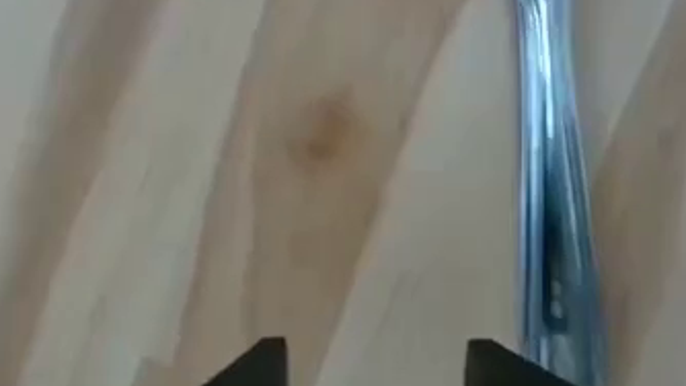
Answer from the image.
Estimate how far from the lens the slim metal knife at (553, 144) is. Approximately 0.159 m.
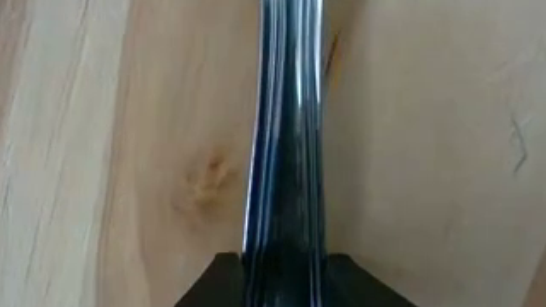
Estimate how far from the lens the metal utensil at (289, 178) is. Approximately 0.094 m.
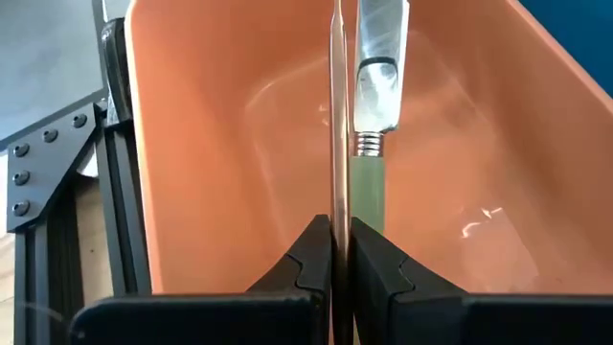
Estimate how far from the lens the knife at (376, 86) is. Approximately 0.120 m.
